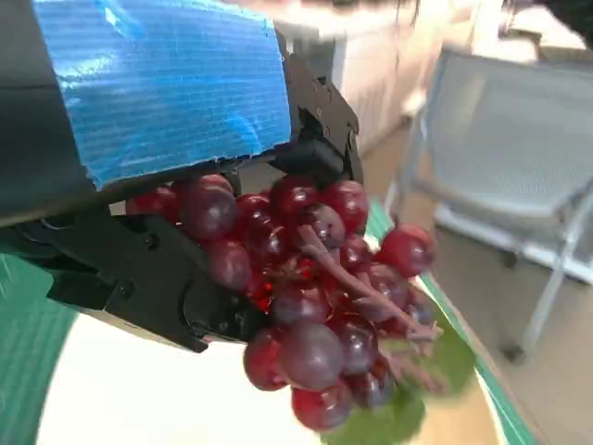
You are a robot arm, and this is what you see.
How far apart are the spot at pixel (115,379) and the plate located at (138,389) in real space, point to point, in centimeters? They're about 1.6 cm apart.
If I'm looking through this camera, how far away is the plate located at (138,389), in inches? The camera is 9.0 in from the plate located at (138,389).
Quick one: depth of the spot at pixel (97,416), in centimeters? Depth: 20.4 cm.
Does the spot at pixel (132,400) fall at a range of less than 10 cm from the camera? no
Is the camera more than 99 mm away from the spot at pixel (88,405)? yes
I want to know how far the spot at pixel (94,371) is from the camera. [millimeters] I'd say 217 mm.
